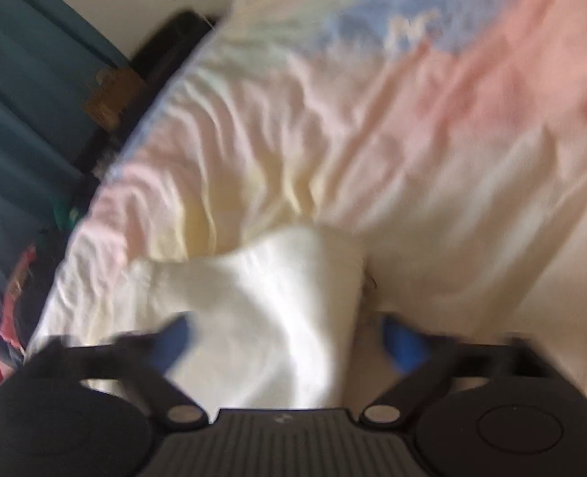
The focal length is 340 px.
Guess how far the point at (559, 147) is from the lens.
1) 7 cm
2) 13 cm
2) 13 cm
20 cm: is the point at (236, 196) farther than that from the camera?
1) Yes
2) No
1) Yes
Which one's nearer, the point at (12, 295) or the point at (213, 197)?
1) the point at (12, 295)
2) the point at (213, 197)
2) the point at (213, 197)
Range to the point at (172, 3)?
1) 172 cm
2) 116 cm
2) 116 cm
